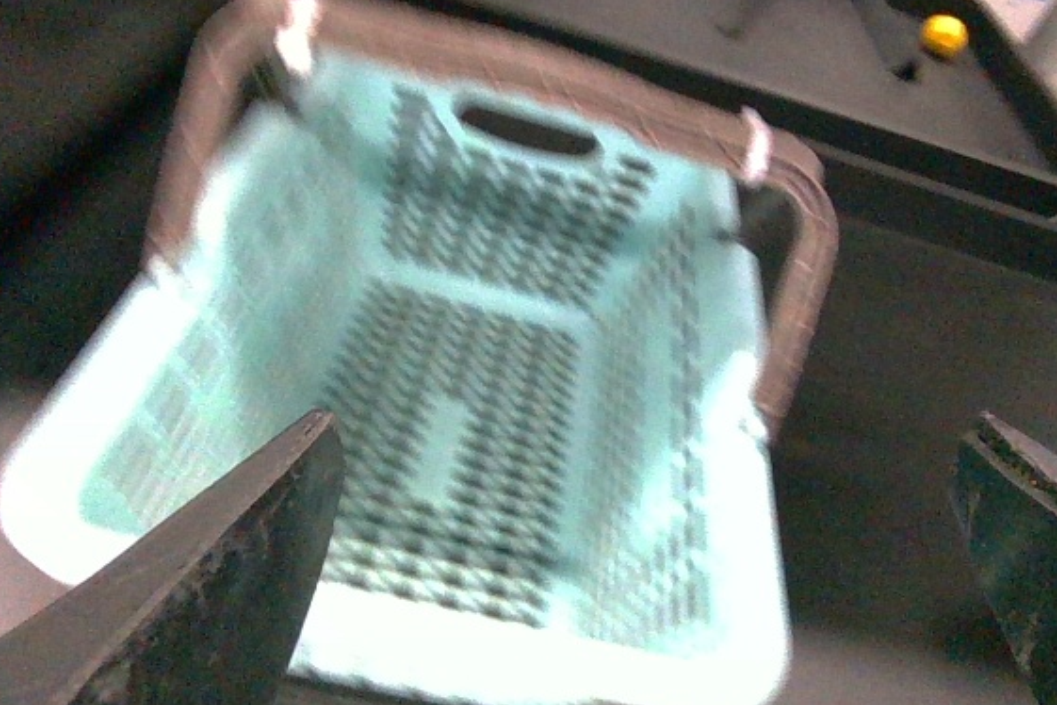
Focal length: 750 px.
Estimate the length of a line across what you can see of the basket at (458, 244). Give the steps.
True size ≈ 28.3 cm
Edges: (148, 269), (768, 476)
Apparent size = sqrt((768 - 148)^2 + (476 - 269)^2) = 654 px
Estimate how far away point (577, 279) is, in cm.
61.0
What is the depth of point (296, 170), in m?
0.435
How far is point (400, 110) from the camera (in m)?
0.517
